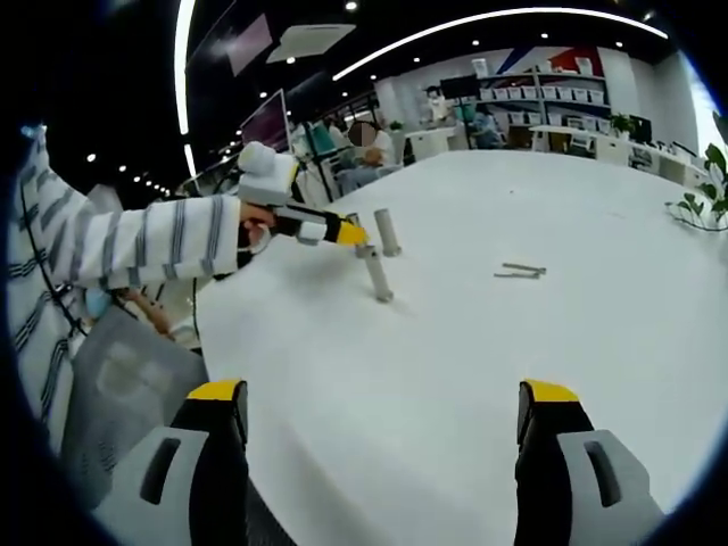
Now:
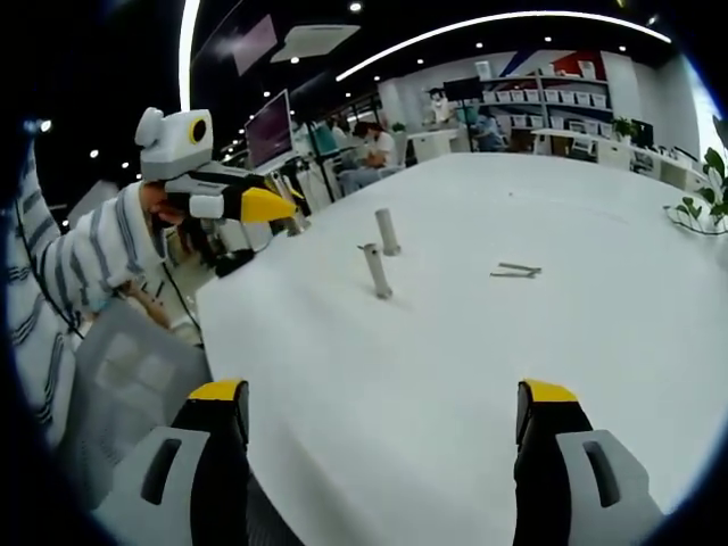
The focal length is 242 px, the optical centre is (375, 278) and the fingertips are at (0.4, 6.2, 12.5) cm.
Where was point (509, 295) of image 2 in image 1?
[512, 296]
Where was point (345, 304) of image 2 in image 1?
[344, 307]
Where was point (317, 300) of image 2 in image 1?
[316, 304]
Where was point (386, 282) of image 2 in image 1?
[386, 285]
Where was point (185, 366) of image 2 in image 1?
[183, 372]
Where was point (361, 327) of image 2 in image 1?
[361, 331]
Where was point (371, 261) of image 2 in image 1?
[370, 263]
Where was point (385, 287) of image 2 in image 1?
[385, 290]
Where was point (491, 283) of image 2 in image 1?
[494, 284]
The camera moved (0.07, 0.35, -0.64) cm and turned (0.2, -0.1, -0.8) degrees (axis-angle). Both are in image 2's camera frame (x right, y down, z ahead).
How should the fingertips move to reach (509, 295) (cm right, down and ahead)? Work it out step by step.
Same point in image 1: (512, 296)
Lens distortion: too large to triangulate
Depth ≈ 21.5 cm
Right of the camera ≈ 13.5 cm
Down from the camera ≈ 1.7 cm
From the fingertips = (right, down, depth) - fingertips = (13.5, 1.7, 21.5) - (0.4, 6.2, 12.5) = (13.1, -4.5, 9.0) cm
Between the fingers? no
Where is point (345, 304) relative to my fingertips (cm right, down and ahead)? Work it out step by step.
Same point in image 1: (344, 307)
Lens distortion: small
With the camera's turn undone = (344, 307) rotated by (-0.2, 0.1, 0.8) degrees = (344, 307)
Shift in y = 307 - 304 = 3 px, too small to triangulate
Depth ≈ 27.8 cm
Right of the camera = (x - centre x) · depth / focal length = (345 - 375) · 27.8 / 242 = -3.4 cm
Down from the camera = (y - centre y) · depth / focal length = (304 - 278) · 27.8 / 242 = 3.0 cm
From the fingertips = (right, down, depth) - fingertips = (-3.4, 3.0, 27.8) - (0.4, 6.2, 12.5) = (-3.8, -3.2, 15.3) cm
Between the fingers? no
